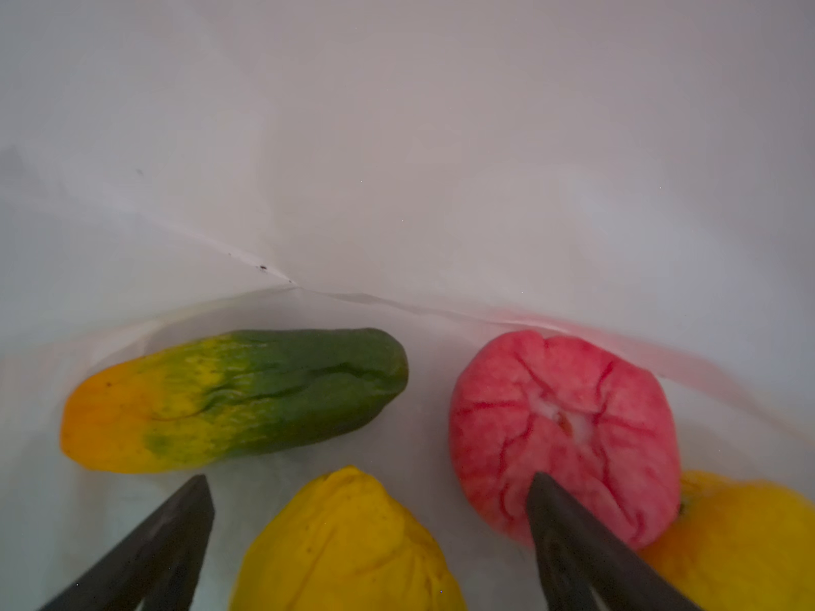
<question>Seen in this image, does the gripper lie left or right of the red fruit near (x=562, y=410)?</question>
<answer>Left</answer>
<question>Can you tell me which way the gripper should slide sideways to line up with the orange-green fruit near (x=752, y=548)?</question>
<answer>Right</answer>
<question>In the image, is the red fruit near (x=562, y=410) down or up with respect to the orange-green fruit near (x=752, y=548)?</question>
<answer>Up</answer>
